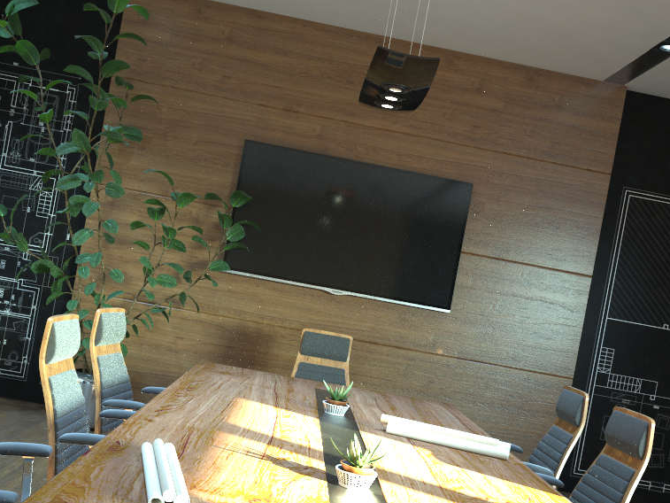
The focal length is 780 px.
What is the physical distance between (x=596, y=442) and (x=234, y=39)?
485 centimetres

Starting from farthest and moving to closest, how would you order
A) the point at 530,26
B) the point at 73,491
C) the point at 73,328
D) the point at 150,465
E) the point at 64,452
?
1. the point at 530,26
2. the point at 73,328
3. the point at 64,452
4. the point at 150,465
5. the point at 73,491

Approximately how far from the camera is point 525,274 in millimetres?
6976

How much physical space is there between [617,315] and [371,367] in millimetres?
2317

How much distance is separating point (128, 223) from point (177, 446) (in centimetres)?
433

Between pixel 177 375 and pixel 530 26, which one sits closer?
pixel 530 26

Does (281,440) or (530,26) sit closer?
(281,440)

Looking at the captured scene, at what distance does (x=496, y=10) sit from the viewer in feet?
19.5

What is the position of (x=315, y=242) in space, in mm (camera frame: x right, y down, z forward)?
(-168, -79, 6833)

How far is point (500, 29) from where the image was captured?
20.7ft

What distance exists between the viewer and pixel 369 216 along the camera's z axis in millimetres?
6866

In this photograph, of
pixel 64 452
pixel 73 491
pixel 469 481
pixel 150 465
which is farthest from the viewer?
pixel 64 452

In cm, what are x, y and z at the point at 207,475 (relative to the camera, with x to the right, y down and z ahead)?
(-41, 71, 247)

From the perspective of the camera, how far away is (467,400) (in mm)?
6911

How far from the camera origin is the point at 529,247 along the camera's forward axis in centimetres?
699

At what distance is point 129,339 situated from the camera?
6.80 metres

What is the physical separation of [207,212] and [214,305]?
2.68 ft

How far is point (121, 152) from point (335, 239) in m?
1.99

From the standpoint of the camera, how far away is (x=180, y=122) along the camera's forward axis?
22.6 feet

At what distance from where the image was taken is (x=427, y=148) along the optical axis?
6.98m

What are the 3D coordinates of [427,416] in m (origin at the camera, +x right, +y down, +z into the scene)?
(0.56, 1.00, 4.67)

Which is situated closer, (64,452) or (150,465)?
(150,465)

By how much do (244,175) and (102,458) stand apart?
14.9 feet
